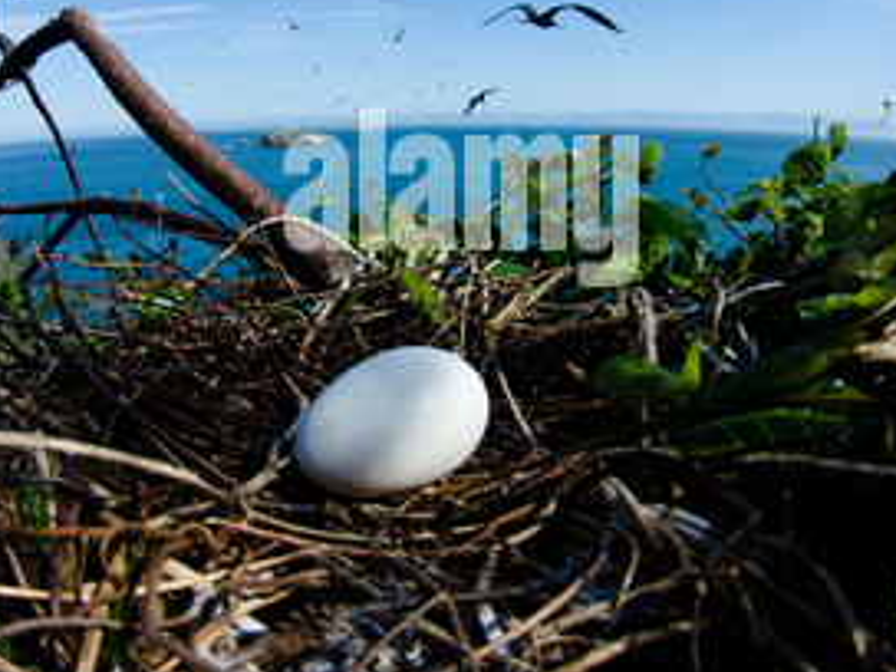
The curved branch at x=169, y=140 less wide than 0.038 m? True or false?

true

